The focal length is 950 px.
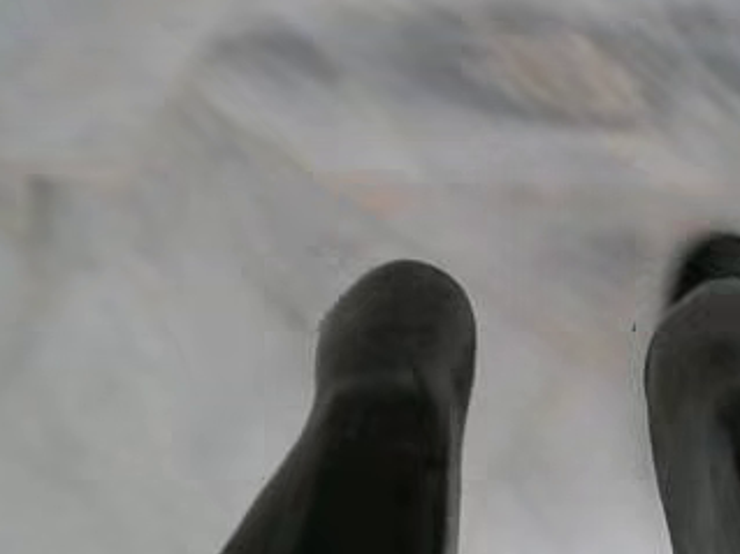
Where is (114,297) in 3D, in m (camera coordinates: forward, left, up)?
(0.667, 0.170, -0.015)

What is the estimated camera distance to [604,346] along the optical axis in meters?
0.597

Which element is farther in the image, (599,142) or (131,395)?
(131,395)

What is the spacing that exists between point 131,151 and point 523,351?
0.290 m

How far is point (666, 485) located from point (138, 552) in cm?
65.5

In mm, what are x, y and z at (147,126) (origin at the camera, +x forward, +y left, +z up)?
(647, 144, 99)

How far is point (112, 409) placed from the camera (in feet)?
2.223

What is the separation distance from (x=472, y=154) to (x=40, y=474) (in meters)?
0.381

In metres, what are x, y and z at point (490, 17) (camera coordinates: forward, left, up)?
(0.596, -0.077, 0.164)

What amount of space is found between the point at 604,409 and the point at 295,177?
0.822 feet

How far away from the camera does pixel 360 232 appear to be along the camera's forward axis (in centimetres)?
62.3

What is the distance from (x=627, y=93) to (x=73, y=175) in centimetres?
37.1

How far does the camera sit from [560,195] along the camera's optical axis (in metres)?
0.595

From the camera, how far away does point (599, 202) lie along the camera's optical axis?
1.939ft

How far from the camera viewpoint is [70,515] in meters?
0.699

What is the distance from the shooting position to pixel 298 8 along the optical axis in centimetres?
62.0

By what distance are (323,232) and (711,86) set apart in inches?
10.40

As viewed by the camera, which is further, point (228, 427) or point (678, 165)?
point (228, 427)

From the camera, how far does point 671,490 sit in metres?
0.083

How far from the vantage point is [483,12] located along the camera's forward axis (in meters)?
0.597
